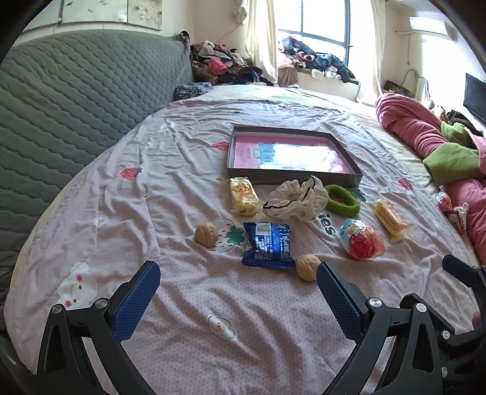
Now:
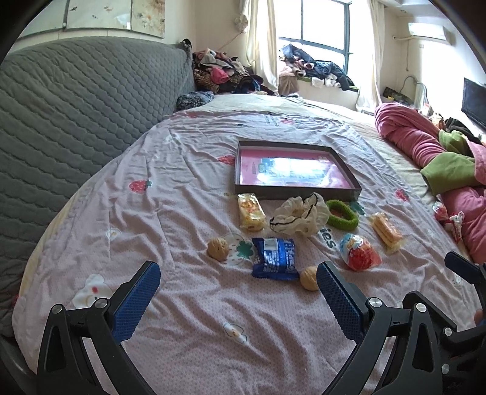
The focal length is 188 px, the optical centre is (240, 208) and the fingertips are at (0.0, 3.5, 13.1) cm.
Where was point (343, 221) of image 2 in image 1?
[344, 206]
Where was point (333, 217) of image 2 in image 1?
[332, 202]
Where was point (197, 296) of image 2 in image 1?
[181, 285]
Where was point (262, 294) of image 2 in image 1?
[253, 284]
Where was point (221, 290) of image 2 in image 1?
[208, 279]
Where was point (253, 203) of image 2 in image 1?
[246, 187]
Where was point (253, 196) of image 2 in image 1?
[247, 180]
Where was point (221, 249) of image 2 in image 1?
[209, 234]
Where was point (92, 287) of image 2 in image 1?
[77, 276]
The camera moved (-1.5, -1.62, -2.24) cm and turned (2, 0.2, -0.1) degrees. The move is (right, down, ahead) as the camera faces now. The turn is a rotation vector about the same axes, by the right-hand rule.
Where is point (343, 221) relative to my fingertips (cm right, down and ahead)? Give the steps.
Match in image 1: (344, 206)
Lens distortion: too large to triangulate
Depth ≈ 31.0 cm
Right of the camera ≈ 19.2 cm
Down from the camera ≈ 2.3 cm
From the fingertips = (right, down, depth) − fingertips = (19.2, 2.3, 31.0) − (0.0, 3.5, 13.1) = (19.2, -1.2, 17.9) cm
If I closed now, would that point be between the fingertips? no
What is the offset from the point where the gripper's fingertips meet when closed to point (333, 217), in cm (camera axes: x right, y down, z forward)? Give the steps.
Match in image 1: (332, 202)
Lens distortion: small
Corrected for the turn = (332, 202) rotated by (-2, -0.2, 0.1) degrees = (331, 209)
Shift in y = 209 − 217 = -8 px, too small to triangulate
Depth ≈ 32.3 cm
Right of the camera ≈ 17.5 cm
Down from the camera ≈ 1.6 cm
From the fingertips = (right, down, depth) − fingertips = (17.5, 1.6, 32.3) − (0.0, 3.5, 13.1) = (17.5, -1.9, 19.2) cm
If I closed now, would that point be between the fingertips? no
